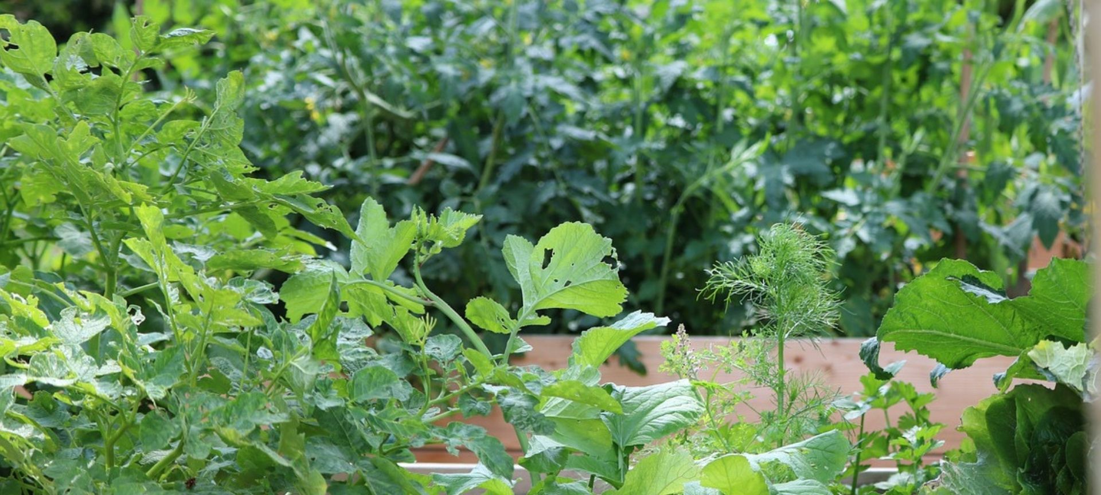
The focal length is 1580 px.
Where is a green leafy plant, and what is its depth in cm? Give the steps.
Position in the image: (782, 320)
Edge pixels: (773, 226), (791, 439)
Span in the image = sqrt((791 - 773)^2 + (439 - 226)^2) = 214 px
True span ≈ 29.5 cm
Depth = focal length * true span / span in the image = 1580 * 29.5 / 214 = 217.8 cm
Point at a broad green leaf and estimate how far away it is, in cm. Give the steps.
Position in the image: (946, 310)
Edge pixels: (889, 310), (1043, 330)
Span in the image = sqrt((1043 - 889)^2 + (330 - 310)^2) = 155 px
True span ≈ 21.4 cm
Depth = focal length * true span / span in the image = 1580 * 21.4 / 155 = 218.1 cm
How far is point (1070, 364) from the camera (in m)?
2.026
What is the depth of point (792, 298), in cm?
215.6
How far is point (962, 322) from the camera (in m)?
2.167
